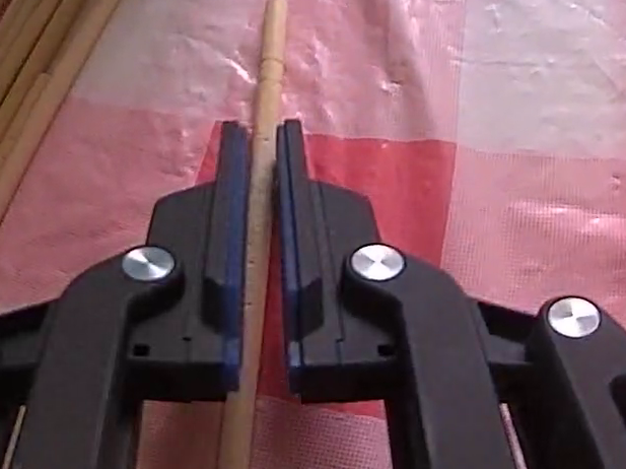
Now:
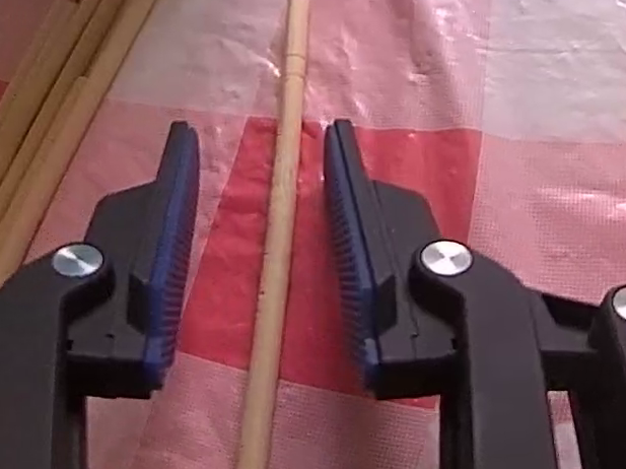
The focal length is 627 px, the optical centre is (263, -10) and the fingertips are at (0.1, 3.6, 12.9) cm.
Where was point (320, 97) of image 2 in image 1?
[290, 104]
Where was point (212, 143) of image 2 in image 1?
[177, 147]
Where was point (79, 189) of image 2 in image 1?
[38, 190]
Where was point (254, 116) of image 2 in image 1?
[221, 120]
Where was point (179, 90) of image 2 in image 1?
[143, 91]
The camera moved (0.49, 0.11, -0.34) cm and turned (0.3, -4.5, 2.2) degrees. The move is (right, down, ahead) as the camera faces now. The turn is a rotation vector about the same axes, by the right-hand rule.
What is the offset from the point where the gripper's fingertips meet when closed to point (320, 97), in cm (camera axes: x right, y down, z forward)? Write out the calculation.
Same point in image 1: (290, 104)
Lens distortion: small
Corrected for the turn = (290, 104) rotated by (-0.3, 4.5, -2.2) degrees = (344, 106)
Shift in x = 344 - 320 = 24 px
Pixels from centre = 344 - 263 = 81 px
Depth = (focal length * move right - pixels from centre * move ahead) / shift = (627 * 0.49 - 81 * (-0.34)) / 24 = (307.23 - (-27.54)) / 24 = 334.77 / 24 = 13.9 cm
Right of the camera = (x - centre x) * depth / focal length = (320 - 263) * 13.9 / 627 = 1.3 cm
Down from the camera = (y - centre y) * depth / focal length = (97 - (-10)) * 13.9 / 627 = 2.4 cm
From the fingertips = (right, down, depth) - fingertips = (1.3, 2.4, 13.9) - (0.1, 3.6, 12.9) = (1.2, -1.2, 1.0) cm
Would the fingertips close on that exact spot? maybe
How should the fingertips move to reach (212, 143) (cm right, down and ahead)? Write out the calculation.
Same point in image 1: (177, 147)
Lens distortion: small
Corrected for the turn = (177, 147) rotated by (-0.3, 4.5, -2.2) degrees = (233, 152)
Shift in x = 233 - 212 = 21 px
Pixels from centre = 233 - 263 = -30 px
Depth = (focal length * move right - pixels from centre * move ahead) / shift = (627 * 0.49 - (-30) * (-0.34)) / 21 = (307.23 - 10.2) / 21 = 297.03 / 21 = 14.1 cm
Right of the camera = (x - centre x) * depth / focal length = (212 - 263) * 14.1 / 627 = -1.1 cm
Down from the camera = (y - centre y) * depth / focal length = (143 - (-10)) * 14.1 / 627 = 3.4 cm
From the fingertips = (right, down, depth) - fingertips = (-1.1, 3.4, 14.1) - (0.1, 3.6, 12.9) = (-1.2, -0.2, 1.2) cm
Would the fingertips close on that exact spot? maybe
